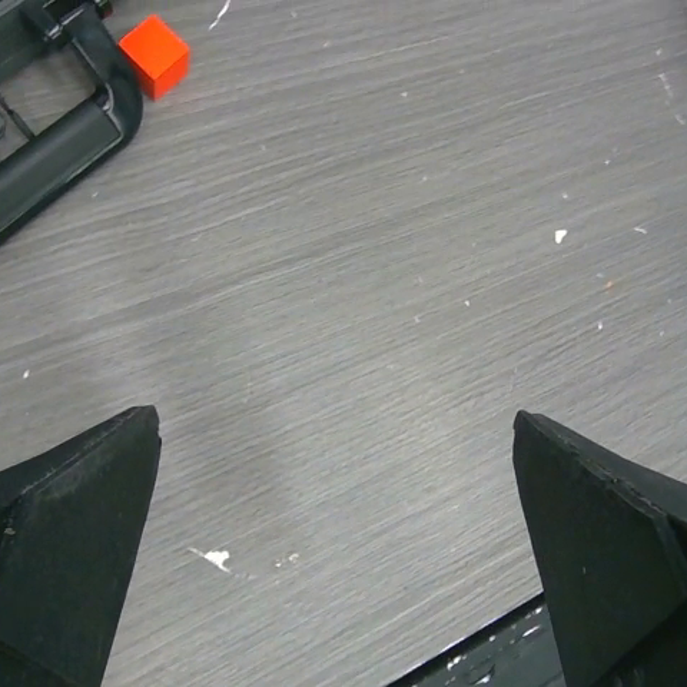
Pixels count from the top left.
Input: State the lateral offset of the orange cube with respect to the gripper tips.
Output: 9.2cm to the left
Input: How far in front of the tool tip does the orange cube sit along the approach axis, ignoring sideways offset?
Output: ~22.7cm
